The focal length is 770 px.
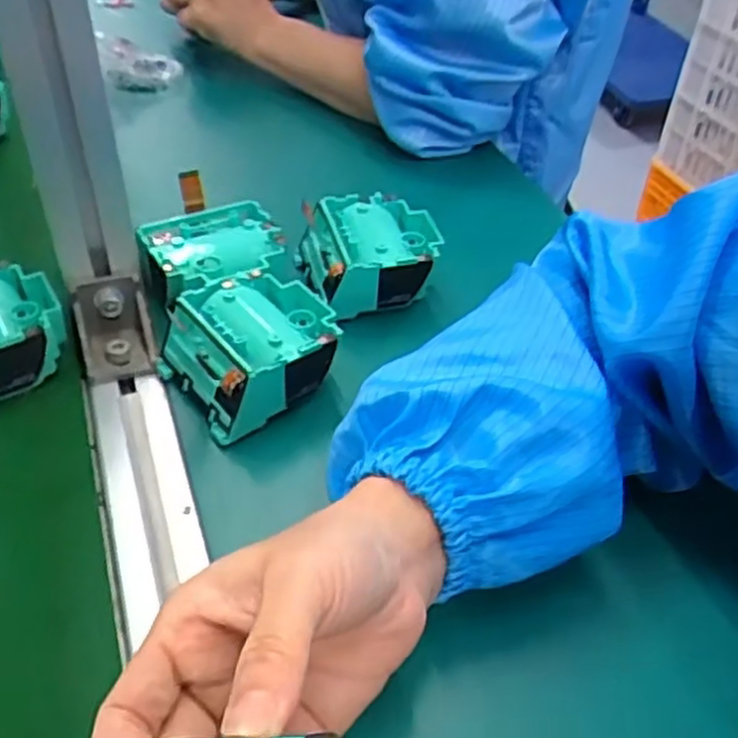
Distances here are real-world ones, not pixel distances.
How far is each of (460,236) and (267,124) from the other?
8.73 inches

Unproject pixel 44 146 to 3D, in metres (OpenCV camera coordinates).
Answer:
(-0.159, -0.109, 0.377)

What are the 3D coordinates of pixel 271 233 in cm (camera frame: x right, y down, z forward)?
(-5.7, -7.8, 44.7)

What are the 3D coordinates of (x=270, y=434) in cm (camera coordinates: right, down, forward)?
(-5.0, 3.3, 39.0)

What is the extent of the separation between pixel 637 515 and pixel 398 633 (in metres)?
0.155

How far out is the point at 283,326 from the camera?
1.292 feet

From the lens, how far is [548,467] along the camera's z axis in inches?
11.51

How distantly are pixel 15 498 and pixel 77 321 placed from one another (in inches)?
4.02

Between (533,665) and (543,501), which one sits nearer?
(543,501)

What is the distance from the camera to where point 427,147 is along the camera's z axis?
1.963ft

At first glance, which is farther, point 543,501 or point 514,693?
point 514,693

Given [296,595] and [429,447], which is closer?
[296,595]

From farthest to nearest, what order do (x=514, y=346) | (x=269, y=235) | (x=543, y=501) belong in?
(x=269, y=235), (x=514, y=346), (x=543, y=501)

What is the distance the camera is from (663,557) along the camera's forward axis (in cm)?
34.5

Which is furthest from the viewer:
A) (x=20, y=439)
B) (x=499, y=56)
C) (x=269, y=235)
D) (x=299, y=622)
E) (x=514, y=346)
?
(x=499, y=56)

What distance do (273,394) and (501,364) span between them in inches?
4.55

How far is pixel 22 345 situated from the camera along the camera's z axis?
1.257 feet

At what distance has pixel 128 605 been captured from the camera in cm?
32.2

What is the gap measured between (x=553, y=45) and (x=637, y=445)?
0.339 meters

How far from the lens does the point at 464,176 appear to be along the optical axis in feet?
1.979

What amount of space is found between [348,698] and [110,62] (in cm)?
59.4

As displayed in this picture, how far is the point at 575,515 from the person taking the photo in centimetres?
29.8

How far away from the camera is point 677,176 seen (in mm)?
1279
